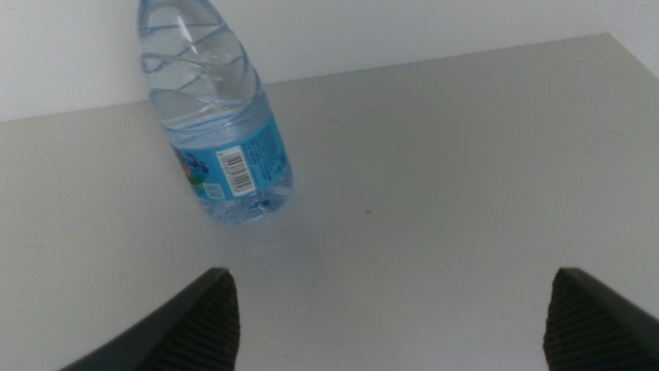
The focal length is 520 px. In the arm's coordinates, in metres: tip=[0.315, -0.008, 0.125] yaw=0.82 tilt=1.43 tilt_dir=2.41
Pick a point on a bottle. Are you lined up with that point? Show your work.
Bottle: pixel (207, 92)
Spot straight below the gripper: below the picture
Gap right in the picture: about -0.099 m
Gap up in the picture: about 0.194 m
Picture right, in the arm's axes = (cos(yaw), sin(yaw)) = (cos(0.82), sin(0.82)) = (0.682, 0.731)
Picture up, in the arm's axes = (-sin(yaw), cos(yaw)) = (-0.731, 0.682)
Move = gap right * picture right + gap up * picture up = -0.099 * (0.682, 0.731) + 0.194 * (-0.731, 0.682) = (-0.209, 0.060) m
Target = tip + move = (0.315, -0.008) + (-0.209, 0.060) = (0.106, 0.052) m
Length of the move = sqrt((-0.209)^2 + 0.060^2) = 0.217 m
Lined up (within 0.02 m)? 0.217 >= 0.02, so no
